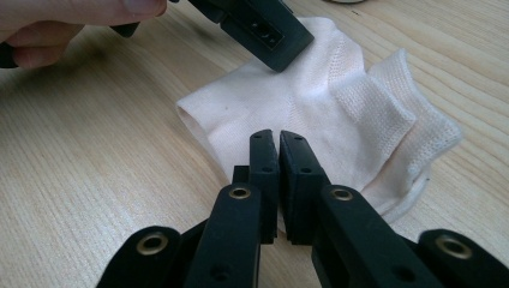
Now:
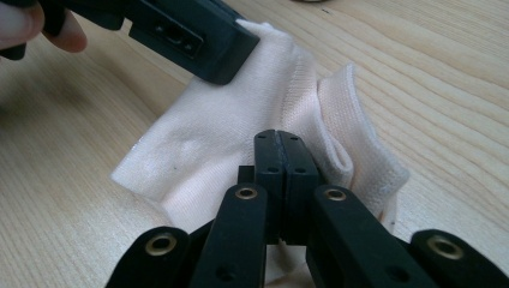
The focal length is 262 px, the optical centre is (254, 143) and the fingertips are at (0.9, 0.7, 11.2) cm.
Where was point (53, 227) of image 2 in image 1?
[92, 189]
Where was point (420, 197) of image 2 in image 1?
[445, 184]
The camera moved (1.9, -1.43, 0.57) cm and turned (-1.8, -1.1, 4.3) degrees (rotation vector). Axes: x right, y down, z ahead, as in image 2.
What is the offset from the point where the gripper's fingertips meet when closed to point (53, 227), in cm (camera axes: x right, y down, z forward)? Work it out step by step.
In image 1: (92, 189)
Lens distortion: small
Without the rotation = (92, 189) rotated by (1.8, 1.1, -4.3) degrees = (103, 192)
Parallax in x = 103 - 53 = 50 px
Pixels from centre = 103 - 254 = -151 px
Depth = (focal length · move right - pixels from centre · move ahead) / parallax = (262 · 1.9 - (-151) · 0.57) / 50 = (497.8 - (-86.07)) / 50 = 583.87 / 50 = 11.7 cm
Right of the camera = (x - centre x) · depth / focal length = (53 - 254) · 11.7 / 262 = -9.0 cm
Down from the camera = (y - centre y) · depth / focal length = (227 - 143) · 11.7 / 262 = 3.8 cm
Offset = (right, down, depth) - fingertips = (-9.0, 3.8, 11.7) - (0.9, 0.7, 11.2) = (-9.9, 3.1, 0.5) cm
If I closed now, would that point be between the fingertips? no
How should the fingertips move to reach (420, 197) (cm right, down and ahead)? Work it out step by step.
In image 1: (445, 184)
Lens distortion: small
Without the rotation = (445, 184) rotated by (1.8, 1.1, -4.3) degrees = (454, 161)
Parallax in y = 161 - 197 = -36 px
Pixels from centre = 161 - 143 = 18 px
Depth = (focal length · move down - pixels from centre · move ahead) / parallax = (262 · (-1.43) - 18 · 0.57) / (-36) = (-374.66 - 10.26) / (-36) = -384.92 / (-36) = 10.7 cm
Right of the camera = (x - centre x) · depth / focal length = (420 - 254) · 10.7 / 262 = 6.8 cm
Down from the camera = (y - centre y) · depth / focal length = (197 - 143) · 10.7 / 262 = 2.2 cm
Offset = (right, down, depth) - fingertips = (6.8, 2.2, 10.7) - (0.9, 0.7, 11.2) = (5.9, 1.5, -0.5) cm
If I closed now, would that point be between the fingertips? no
